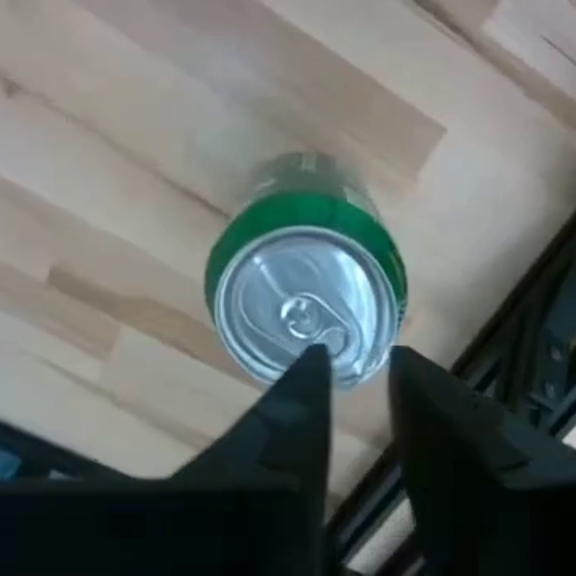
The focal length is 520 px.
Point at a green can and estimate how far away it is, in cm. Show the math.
Pixel: (304, 312)
Endpoints: (227, 226), (397, 332)
Size in the image = sqrt((397 - 227)^2 + (332 - 226)^2) = 200 px
Physical size: about 5.9 cm
Distance from the camera = focal length * physical size / size in the image = 520 * 5.9 / 200 = 15.3 cm
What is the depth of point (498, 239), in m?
0.275
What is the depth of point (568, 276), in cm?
25.4
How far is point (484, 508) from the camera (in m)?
0.060
